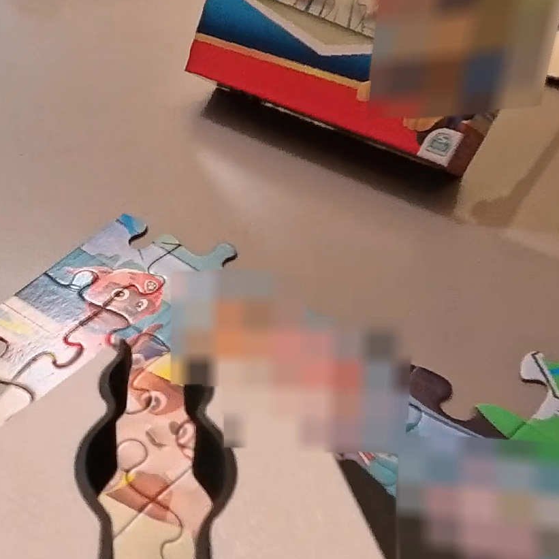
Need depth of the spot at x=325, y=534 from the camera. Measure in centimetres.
7.6 cm

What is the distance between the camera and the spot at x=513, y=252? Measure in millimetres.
303 mm

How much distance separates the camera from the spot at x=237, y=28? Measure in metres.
0.368 m

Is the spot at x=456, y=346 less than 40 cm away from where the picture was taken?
yes

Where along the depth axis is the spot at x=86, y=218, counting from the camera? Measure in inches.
12.2 in

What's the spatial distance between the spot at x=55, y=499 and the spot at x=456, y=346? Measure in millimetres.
211 mm

